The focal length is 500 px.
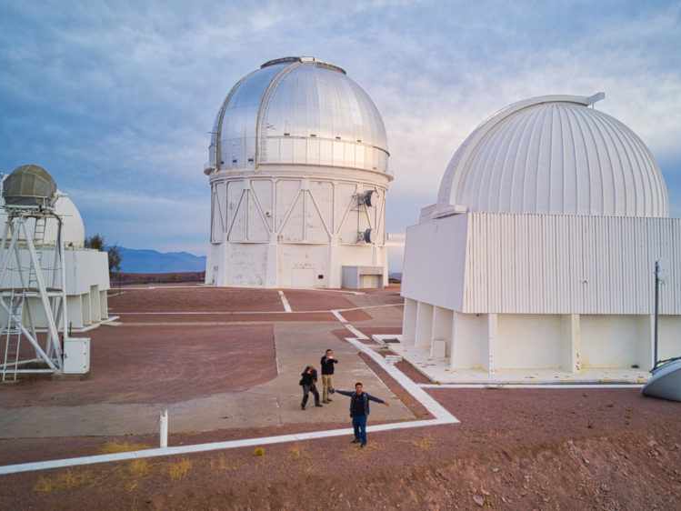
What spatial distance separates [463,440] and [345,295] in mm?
32328

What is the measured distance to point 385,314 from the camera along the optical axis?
119 ft

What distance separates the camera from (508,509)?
1005cm

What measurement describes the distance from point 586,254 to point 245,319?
73.0ft

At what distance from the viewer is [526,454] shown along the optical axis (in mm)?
10871

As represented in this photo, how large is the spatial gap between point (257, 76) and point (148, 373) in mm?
39592

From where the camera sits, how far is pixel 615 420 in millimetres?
12475

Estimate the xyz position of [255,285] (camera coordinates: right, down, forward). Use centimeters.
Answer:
(-803, 280, 4805)

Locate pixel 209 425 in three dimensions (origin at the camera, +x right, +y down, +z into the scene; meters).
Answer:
(-3.15, 4.11, 12.35)

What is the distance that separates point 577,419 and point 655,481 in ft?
6.94

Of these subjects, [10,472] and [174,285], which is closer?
[10,472]

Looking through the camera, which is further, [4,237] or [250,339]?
[250,339]

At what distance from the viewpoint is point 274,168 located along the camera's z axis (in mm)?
47984

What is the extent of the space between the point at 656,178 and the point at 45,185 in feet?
74.5

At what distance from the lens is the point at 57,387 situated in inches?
634

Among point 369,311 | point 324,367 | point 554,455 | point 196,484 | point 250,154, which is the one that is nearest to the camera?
point 196,484

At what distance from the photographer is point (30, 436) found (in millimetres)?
11581

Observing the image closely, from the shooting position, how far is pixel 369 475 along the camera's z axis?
9.69 meters

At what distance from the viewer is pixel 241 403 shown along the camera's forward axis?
14233 millimetres

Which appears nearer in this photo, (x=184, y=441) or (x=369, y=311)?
(x=184, y=441)

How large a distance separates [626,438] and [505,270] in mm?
6930

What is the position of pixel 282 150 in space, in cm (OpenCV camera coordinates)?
(-543, -992, 4765)

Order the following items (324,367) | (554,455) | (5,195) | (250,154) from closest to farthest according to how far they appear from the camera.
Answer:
(554,455) → (324,367) → (5,195) → (250,154)
